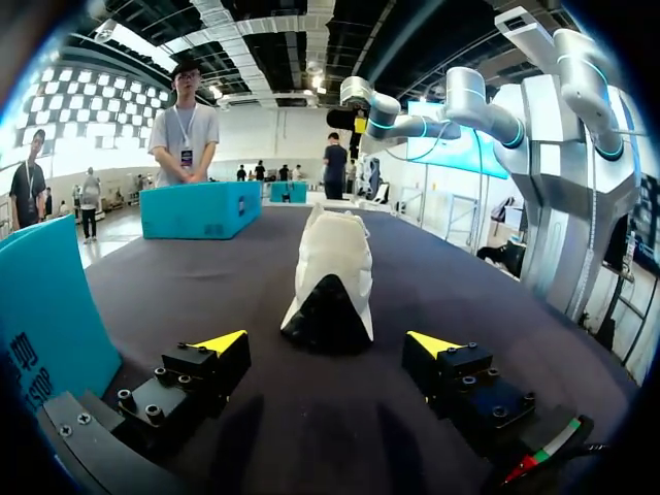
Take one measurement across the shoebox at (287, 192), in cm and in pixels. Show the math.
Actual size ≈ 27.6 cm
Opposite edges: (270, 192), (305, 192)
Apparent size = 305 - 270 = 35 px
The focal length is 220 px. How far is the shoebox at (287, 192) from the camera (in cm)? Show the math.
Depth = focal length * actual size / apparent size = 220 * 27.6 / 35 = 173.5 cm
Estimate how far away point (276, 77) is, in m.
4.502
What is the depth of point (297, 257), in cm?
41.8
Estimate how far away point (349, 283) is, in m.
0.168
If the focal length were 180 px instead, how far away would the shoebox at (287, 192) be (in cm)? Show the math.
Depth = focal length * actual size / apparent size = 180 * 27.6 / 35 = 141.9 cm
